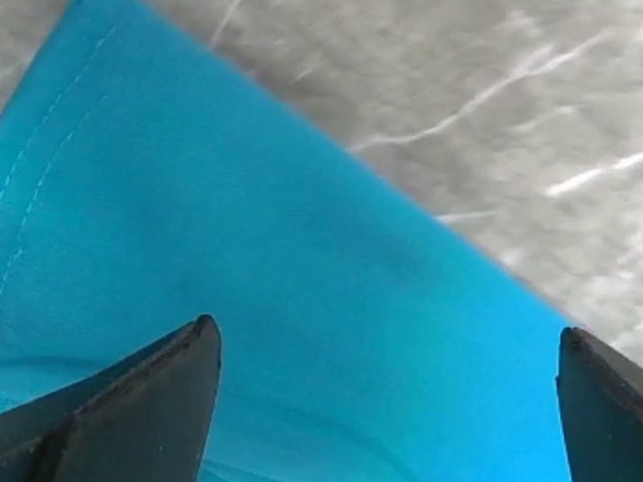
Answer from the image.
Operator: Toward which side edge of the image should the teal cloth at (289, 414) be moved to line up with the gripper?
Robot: right
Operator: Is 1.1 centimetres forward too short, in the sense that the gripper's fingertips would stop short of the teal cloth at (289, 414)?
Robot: yes
